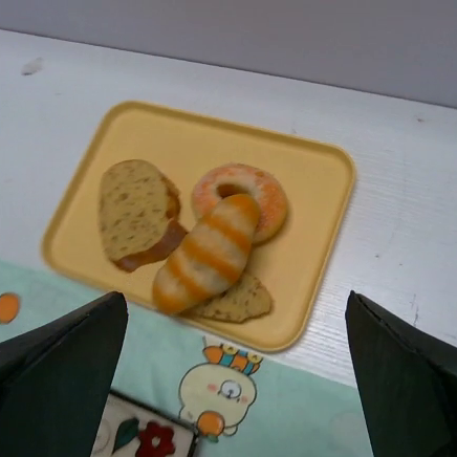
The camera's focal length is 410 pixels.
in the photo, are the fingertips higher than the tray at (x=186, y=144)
No.
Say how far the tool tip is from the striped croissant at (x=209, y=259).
Approximately 20.7 cm.
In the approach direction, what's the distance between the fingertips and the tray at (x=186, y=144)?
Approximately 31.4 cm.
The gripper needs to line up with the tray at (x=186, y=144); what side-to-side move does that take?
Left: 7.2 cm.
